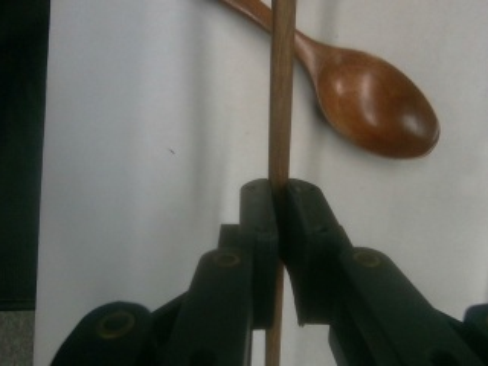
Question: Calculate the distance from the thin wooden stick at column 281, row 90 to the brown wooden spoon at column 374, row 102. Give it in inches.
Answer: 3.4

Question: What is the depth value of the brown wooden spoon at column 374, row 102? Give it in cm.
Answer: 15.0

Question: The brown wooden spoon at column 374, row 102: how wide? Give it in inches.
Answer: 1.5

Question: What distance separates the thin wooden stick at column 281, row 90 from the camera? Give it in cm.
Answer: 8.1

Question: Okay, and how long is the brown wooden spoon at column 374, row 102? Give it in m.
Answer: 0.068

